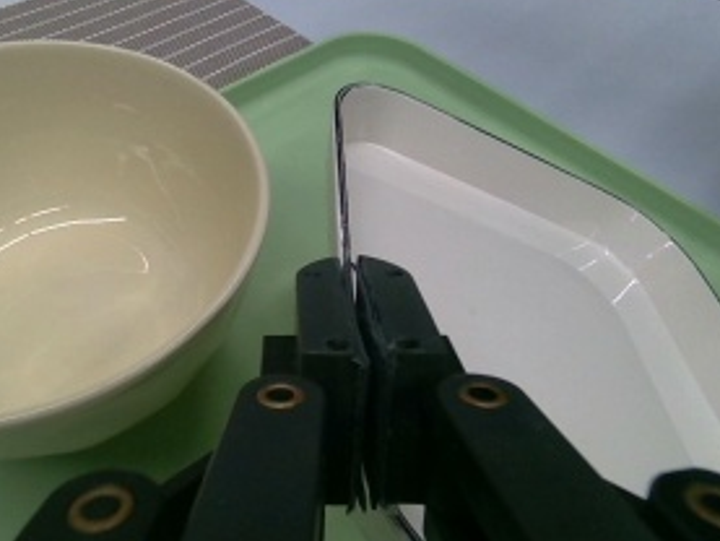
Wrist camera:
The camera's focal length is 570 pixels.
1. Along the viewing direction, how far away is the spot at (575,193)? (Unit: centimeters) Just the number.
23.4
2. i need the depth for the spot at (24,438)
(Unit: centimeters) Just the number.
10.8
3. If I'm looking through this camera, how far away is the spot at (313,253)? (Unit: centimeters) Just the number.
21.3
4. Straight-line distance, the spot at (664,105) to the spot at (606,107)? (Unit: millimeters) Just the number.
34
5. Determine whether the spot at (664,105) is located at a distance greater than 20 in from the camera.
No
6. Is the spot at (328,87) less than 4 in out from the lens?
No
